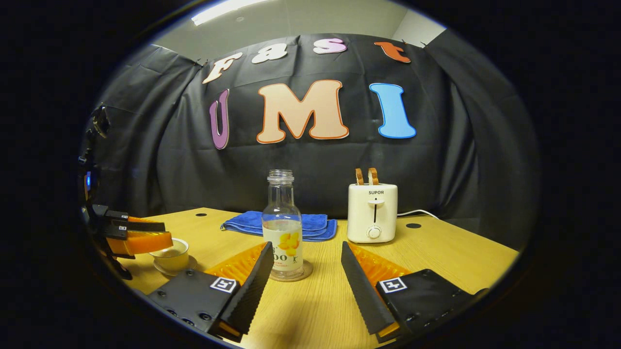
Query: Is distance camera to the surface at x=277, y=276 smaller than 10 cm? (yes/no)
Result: No.
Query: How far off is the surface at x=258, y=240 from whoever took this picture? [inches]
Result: 14.9 in, roughly.
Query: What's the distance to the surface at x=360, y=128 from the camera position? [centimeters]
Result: I'd estimate 55.1 cm.
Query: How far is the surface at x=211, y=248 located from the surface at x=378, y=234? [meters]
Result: Close to 0.411 m.
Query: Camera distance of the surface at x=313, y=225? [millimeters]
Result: 451 mm or so.
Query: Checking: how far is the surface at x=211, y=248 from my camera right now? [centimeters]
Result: Roughly 29.3 cm from the viewpoint.
